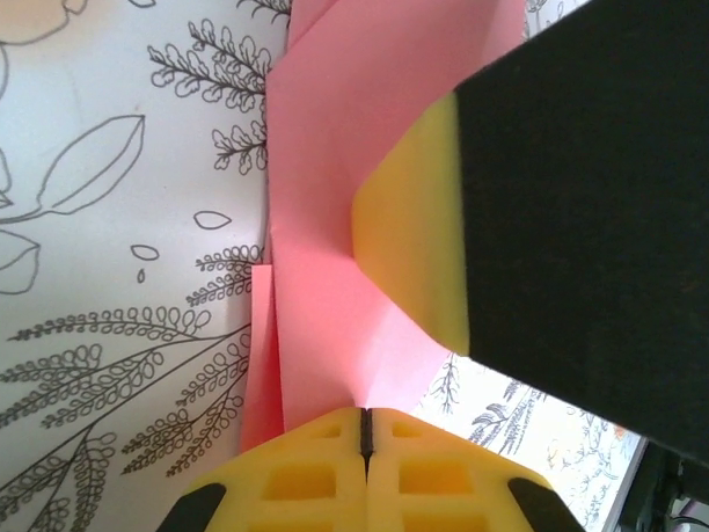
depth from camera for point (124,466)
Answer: It's roughly 75 mm from the lens.
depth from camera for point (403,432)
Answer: It's roughly 80 mm from the lens.
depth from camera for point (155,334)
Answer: It's roughly 77 mm from the lens.
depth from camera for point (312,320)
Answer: It's roughly 98 mm from the lens.
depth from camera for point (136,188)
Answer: It's roughly 73 mm from the lens.
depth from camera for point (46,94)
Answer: It's roughly 64 mm from the lens.
